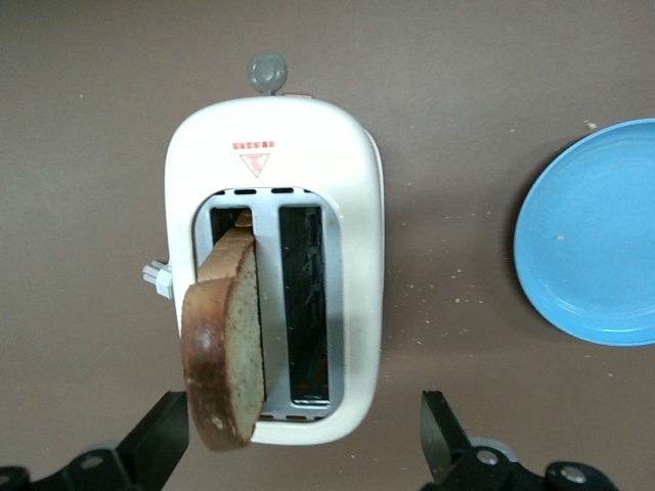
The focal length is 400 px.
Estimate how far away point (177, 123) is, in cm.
38.0
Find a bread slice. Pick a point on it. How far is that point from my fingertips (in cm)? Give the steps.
Where the fingertips would meet: at (306, 399), depth ≈ 16.4 cm
Bread slice: at (226, 349), depth ≈ 18.3 cm
Forward = object depth − fingertip depth = 18.3 − 16.4 = 1.9 cm
Right of the fingertips ≈ -3.8 cm
Down from the fingertips ≈ -1.6 cm
Straight-line distance = √(forward² + right² + down²) = √(1.9² + (-3.8)² + (-1.6)²) = 4.5 cm
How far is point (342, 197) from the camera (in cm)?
21.9
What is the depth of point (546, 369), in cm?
39.6
